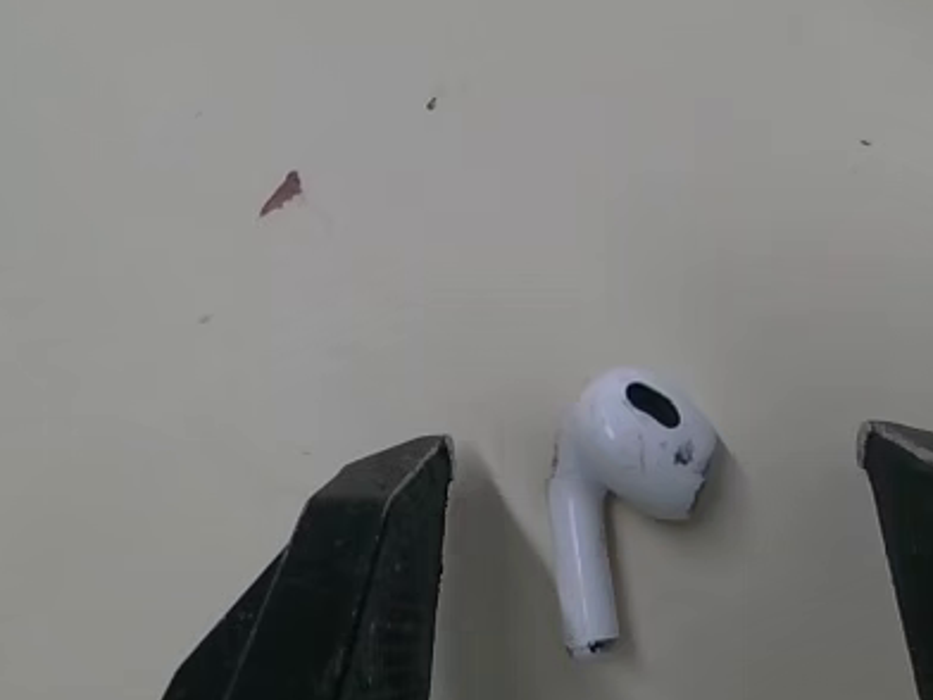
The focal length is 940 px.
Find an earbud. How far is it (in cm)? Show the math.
Location: (624, 470)
Edges: (560, 603), (668, 386)
Span in the image = √((668 − 560)² + (603 − 386)²) = 242 px
Actual span ≈ 2.6 cm
Distance from the camera = focal length × actual span / span in the image = 940 × 2.6 / 242 = 10.1 cm
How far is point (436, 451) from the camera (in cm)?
9.7
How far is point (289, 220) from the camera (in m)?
0.120
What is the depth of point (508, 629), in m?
0.102
